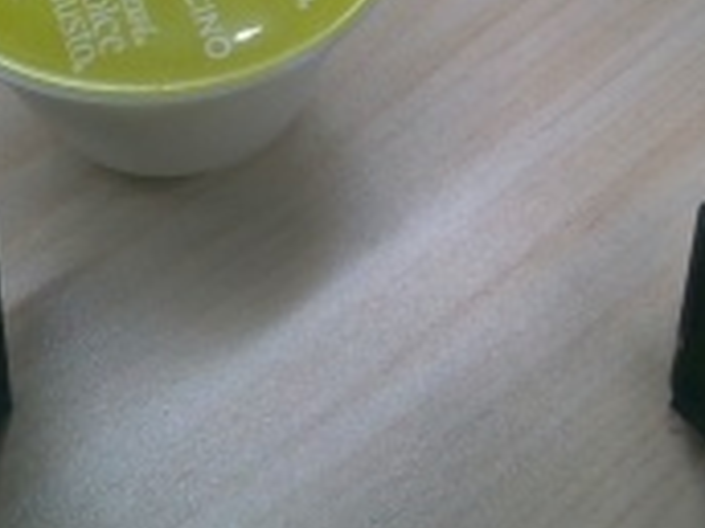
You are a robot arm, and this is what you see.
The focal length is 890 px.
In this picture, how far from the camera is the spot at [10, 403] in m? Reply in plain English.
It's 0.102 m away.
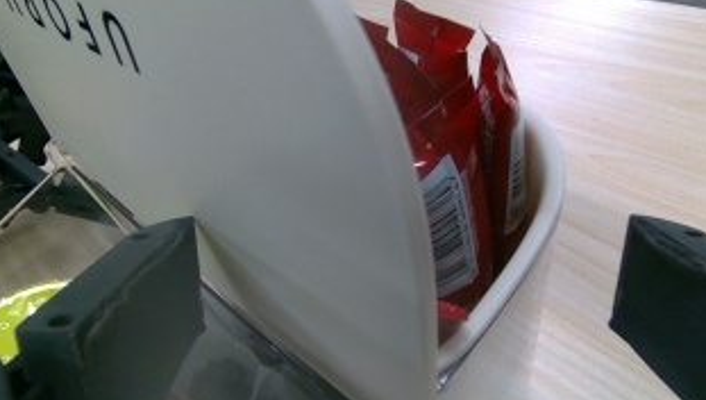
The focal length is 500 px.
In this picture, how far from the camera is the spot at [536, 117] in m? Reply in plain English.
It's 0.112 m away.
